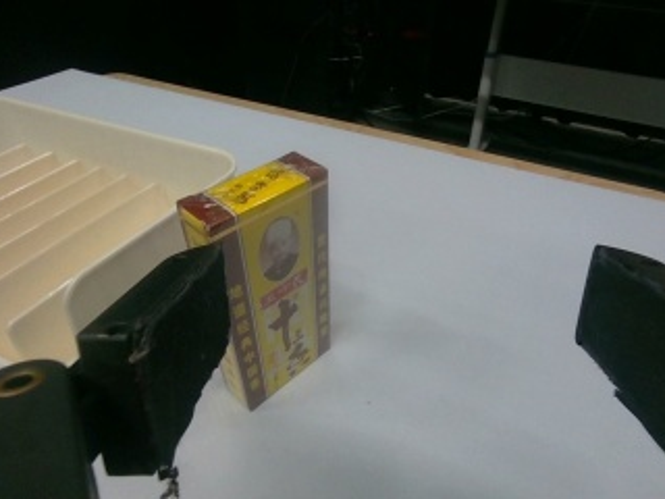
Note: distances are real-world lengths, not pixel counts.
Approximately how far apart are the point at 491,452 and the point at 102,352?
20.8 centimetres

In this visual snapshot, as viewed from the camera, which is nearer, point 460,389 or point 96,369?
point 96,369

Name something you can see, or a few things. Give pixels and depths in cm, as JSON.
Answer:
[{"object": "cream ribbed tray", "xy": [177, 156], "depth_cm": 28.4}]

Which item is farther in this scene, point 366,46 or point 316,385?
point 366,46

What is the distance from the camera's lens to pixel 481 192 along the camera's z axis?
40.4 centimetres

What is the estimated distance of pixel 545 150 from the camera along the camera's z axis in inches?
73.86

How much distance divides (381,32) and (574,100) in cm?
84.9

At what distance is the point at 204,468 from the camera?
0.217 metres

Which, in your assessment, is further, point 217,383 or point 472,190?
point 472,190

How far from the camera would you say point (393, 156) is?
0.459 meters

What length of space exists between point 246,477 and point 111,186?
19.9 centimetres

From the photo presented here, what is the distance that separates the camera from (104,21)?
117.1 cm

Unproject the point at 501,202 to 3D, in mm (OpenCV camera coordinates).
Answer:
(150, -42, 391)

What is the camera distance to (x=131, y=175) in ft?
1.016

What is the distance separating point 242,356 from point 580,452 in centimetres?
17.3

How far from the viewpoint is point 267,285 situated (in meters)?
0.201

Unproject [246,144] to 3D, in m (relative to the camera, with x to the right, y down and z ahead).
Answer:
(-0.090, -0.111, 0.484)

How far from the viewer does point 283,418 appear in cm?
23.6
